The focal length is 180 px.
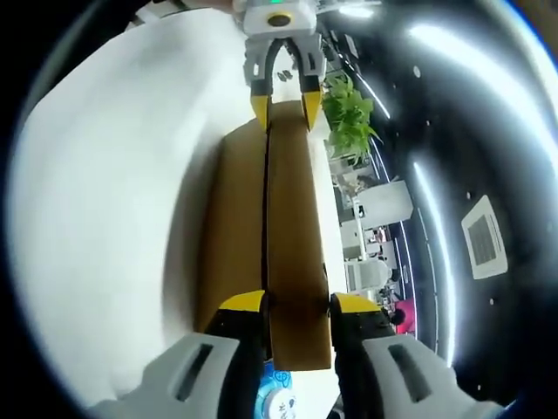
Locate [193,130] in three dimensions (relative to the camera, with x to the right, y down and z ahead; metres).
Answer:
(-0.132, -0.108, 0.198)

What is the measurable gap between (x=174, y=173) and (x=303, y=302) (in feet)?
0.588

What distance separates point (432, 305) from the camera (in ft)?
10.020

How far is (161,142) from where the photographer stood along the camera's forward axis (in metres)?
0.151

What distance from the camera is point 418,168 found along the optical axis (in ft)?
10.612

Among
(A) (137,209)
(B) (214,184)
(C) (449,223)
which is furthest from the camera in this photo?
(C) (449,223)

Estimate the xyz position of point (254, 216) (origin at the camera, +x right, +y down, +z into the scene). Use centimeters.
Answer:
(-3.2, 0.3, 15.1)

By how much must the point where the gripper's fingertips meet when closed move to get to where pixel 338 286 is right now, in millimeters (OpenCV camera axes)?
(188, 268, 608)

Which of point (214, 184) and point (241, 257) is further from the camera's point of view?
point (214, 184)

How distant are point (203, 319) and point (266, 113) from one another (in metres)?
0.221

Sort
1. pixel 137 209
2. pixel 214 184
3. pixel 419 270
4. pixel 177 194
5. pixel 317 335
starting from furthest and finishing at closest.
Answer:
pixel 419 270, pixel 214 184, pixel 177 194, pixel 137 209, pixel 317 335

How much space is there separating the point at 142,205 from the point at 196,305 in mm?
113

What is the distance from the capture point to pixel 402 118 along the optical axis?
3179mm

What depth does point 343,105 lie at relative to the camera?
58.0 cm

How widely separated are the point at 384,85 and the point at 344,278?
4622 millimetres

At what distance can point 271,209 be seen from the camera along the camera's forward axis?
0.430 ft

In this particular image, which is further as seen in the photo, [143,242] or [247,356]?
[143,242]

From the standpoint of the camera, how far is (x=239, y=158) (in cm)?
20.5

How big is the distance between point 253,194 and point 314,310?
111 mm

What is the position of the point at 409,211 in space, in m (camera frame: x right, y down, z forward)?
(2.944, -0.023, 3.976)

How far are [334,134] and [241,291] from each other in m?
0.669

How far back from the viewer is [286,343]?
9.1 cm

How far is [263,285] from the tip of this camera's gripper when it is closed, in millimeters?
33

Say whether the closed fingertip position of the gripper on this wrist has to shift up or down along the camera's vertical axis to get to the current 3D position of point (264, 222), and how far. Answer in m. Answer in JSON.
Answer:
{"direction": "up", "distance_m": 0.048}

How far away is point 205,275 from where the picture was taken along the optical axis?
6.30 inches

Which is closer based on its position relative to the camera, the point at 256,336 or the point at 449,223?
the point at 256,336

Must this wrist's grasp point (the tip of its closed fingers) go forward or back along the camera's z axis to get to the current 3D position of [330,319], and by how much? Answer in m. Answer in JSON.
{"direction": "back", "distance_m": 0.037}
